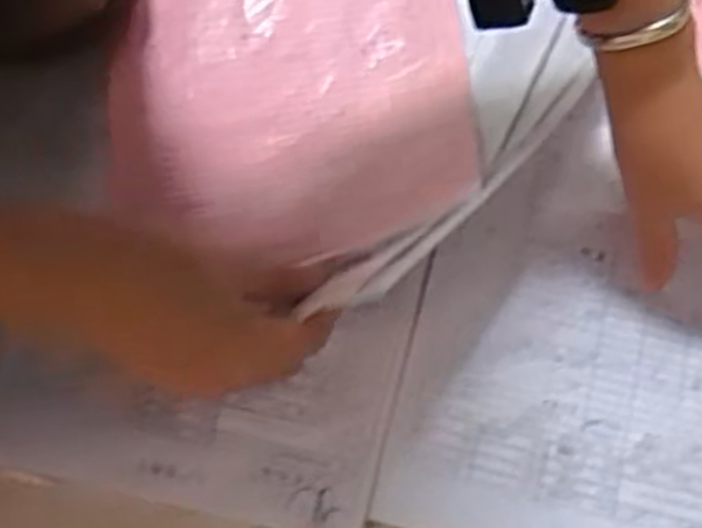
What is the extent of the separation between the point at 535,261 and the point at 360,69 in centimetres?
15.5

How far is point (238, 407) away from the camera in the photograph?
484 millimetres

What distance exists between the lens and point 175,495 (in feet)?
1.583

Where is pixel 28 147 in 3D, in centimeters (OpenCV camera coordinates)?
(-17.6, -6.4, 51.9)

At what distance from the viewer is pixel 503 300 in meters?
0.492

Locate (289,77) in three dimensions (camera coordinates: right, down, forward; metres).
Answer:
(-0.036, -0.110, 0.544)

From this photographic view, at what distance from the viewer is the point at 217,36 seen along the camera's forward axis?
1.830 feet

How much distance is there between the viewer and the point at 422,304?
49.2 centimetres

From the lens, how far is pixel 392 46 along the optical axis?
542 millimetres

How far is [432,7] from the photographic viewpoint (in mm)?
547

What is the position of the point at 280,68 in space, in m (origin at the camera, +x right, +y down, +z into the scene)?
(-0.041, -0.116, 0.548)

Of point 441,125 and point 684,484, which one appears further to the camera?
point 441,125

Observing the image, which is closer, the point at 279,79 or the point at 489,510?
the point at 489,510

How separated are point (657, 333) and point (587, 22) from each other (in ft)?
0.573

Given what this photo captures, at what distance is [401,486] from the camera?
0.463 m

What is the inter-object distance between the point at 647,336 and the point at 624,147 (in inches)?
4.33

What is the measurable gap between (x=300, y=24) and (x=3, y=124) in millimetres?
177

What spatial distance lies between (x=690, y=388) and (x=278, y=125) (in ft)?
0.897

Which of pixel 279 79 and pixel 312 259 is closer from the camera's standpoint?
pixel 312 259

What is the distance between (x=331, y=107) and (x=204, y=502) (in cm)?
23.0

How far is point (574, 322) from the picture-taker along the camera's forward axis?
48.7 centimetres
